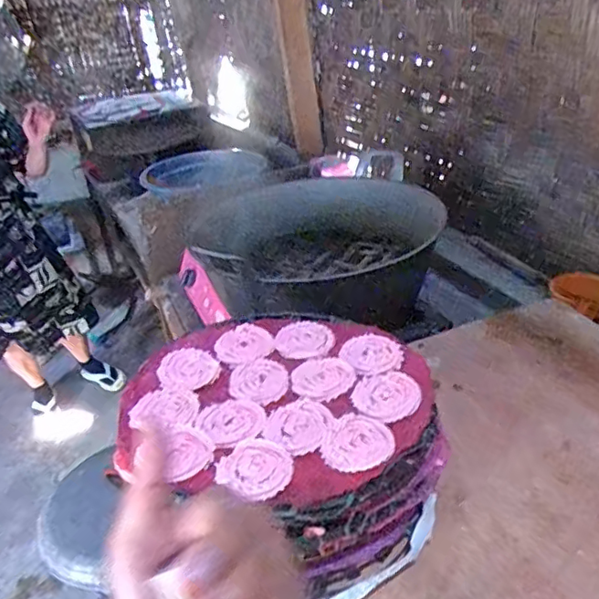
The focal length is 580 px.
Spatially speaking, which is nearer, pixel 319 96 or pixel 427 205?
pixel 427 205

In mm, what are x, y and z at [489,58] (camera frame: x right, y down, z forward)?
(399, -504, 1208)

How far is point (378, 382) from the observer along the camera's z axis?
2.208 ft

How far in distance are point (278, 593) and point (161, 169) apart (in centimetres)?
177.9

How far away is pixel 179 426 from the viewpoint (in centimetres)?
60.0

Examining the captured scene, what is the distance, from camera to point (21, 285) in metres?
2.000

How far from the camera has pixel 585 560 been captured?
0.566 meters

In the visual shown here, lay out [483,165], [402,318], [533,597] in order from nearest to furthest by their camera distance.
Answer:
[533,597], [402,318], [483,165]

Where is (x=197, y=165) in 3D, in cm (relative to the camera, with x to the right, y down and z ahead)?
(-33.0, -43.4, 187.0)

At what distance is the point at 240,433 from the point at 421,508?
20.4 centimetres

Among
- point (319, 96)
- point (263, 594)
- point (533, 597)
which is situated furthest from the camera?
point (319, 96)

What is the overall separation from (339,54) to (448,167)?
0.564 meters

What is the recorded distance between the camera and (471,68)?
1264 millimetres

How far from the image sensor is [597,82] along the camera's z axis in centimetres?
96.5

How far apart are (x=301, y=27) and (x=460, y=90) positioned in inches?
31.13

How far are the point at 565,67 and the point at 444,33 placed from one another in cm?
38.2

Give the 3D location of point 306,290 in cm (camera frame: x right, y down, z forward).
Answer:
(1.1, -1.4, 92.0)

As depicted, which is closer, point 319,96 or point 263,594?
point 263,594

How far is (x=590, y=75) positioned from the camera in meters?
0.970

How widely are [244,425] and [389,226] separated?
27.38 inches

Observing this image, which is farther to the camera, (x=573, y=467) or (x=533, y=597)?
(x=573, y=467)

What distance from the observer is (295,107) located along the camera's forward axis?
6.693ft

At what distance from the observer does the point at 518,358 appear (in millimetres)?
836
